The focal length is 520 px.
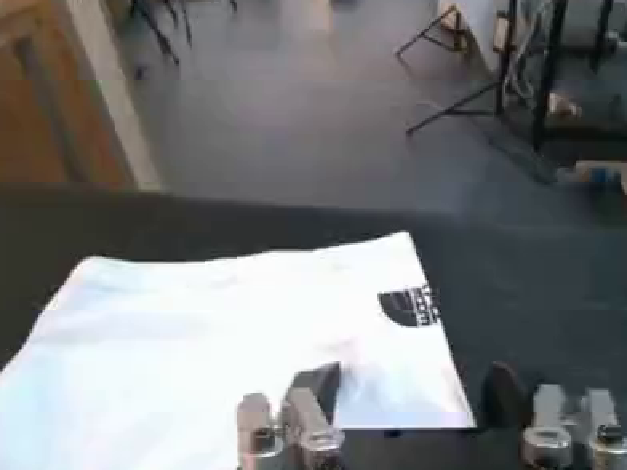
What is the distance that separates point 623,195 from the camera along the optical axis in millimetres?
1601

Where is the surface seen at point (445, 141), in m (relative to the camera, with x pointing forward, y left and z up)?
(1.994, -0.518, 0.364)

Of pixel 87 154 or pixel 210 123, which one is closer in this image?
pixel 87 154

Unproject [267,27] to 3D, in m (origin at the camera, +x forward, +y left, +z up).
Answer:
(3.299, 0.261, 1.262)

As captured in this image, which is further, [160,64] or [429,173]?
[160,64]

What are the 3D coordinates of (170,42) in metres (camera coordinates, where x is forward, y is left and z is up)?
(3.093, 0.780, 1.073)

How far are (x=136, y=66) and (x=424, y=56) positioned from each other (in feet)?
4.853

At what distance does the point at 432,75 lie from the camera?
253.8cm

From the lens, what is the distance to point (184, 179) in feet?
6.378

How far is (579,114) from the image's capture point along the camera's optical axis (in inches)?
78.95

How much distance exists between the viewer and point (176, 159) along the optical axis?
2.068 meters

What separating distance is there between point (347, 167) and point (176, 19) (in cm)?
215.5

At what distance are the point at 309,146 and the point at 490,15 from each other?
126.6 cm

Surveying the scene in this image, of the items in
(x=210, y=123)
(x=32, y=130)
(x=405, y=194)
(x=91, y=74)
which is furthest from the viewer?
(x=210, y=123)

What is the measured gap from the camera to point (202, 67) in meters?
2.806

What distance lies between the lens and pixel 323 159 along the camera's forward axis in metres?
1.978

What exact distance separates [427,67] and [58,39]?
201.5 centimetres

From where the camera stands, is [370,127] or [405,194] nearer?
[405,194]

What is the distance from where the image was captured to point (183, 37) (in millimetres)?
3200

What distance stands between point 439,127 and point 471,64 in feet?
2.398

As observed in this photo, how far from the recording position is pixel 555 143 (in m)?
1.894

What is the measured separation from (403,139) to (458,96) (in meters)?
0.472

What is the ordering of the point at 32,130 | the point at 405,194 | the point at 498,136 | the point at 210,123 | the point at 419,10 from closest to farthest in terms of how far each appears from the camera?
1. the point at 32,130
2. the point at 405,194
3. the point at 498,136
4. the point at 210,123
5. the point at 419,10
